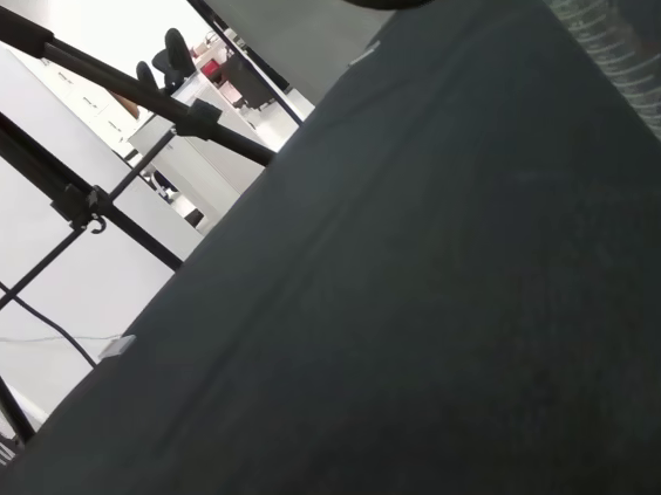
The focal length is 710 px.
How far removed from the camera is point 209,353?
0.420 metres

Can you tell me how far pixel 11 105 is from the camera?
102.72 inches

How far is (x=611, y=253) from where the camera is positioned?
0.225 m

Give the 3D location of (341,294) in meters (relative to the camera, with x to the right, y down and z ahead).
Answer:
(0.005, 0.023, 0.350)

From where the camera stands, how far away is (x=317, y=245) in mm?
434

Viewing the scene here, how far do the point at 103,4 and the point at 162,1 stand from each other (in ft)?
1.674

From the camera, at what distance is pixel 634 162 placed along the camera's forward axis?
0.842 feet

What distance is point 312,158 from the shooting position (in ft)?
2.018

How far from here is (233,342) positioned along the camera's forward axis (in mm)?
407

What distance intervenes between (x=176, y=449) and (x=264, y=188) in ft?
1.127

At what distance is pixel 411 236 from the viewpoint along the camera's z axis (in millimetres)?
344

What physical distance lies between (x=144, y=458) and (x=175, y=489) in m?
0.059

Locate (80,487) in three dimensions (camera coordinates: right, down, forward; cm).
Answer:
(-13.8, 13.3, 40.1)

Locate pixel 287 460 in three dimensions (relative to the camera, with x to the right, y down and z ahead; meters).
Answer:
(-0.016, 0.080, 0.267)

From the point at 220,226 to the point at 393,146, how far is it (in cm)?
24.2

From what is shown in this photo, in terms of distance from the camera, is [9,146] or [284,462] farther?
[9,146]

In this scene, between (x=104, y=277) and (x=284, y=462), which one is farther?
(x=104, y=277)

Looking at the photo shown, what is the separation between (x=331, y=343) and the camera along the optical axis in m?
0.317

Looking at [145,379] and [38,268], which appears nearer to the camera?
[145,379]

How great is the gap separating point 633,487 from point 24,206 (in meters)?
2.495

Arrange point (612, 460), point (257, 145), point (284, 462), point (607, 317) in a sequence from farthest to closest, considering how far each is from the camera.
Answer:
1. point (257, 145)
2. point (284, 462)
3. point (607, 317)
4. point (612, 460)

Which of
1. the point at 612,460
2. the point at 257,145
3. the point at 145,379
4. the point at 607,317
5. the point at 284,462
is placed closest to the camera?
the point at 612,460

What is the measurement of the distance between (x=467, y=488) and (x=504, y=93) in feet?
0.885
